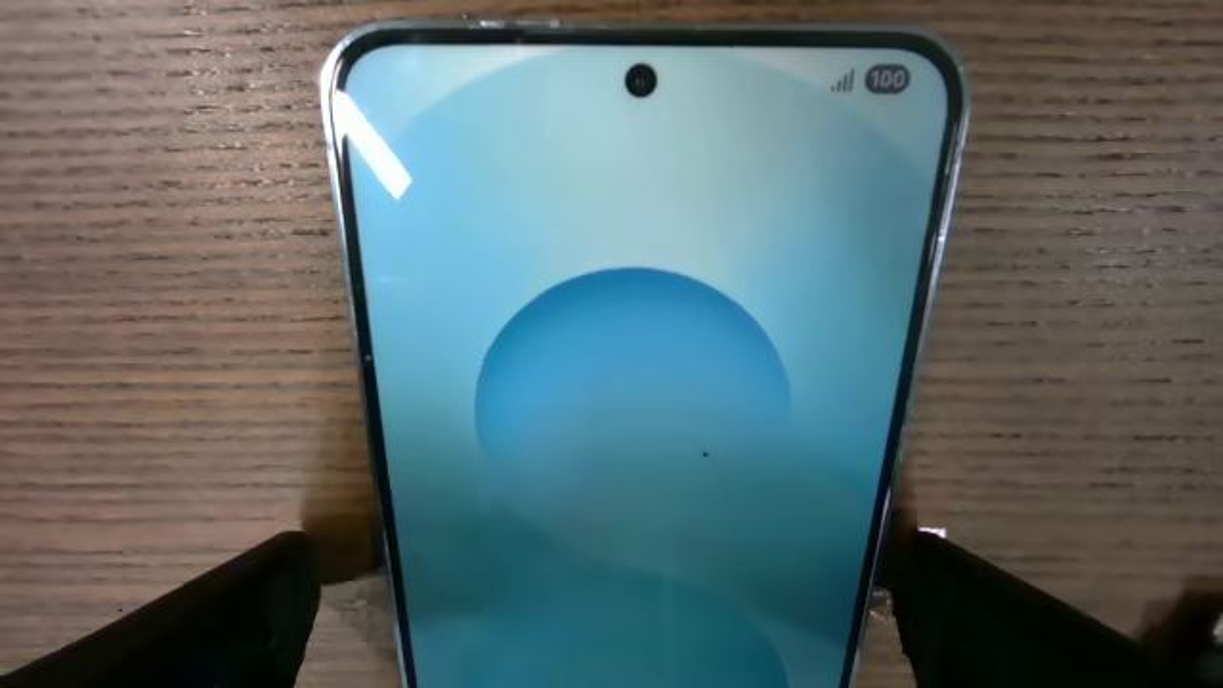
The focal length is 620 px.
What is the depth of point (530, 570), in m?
0.090
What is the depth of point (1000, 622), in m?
0.071
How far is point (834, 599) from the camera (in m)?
0.093
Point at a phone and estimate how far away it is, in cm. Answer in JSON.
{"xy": [643, 201], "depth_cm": 7.4}
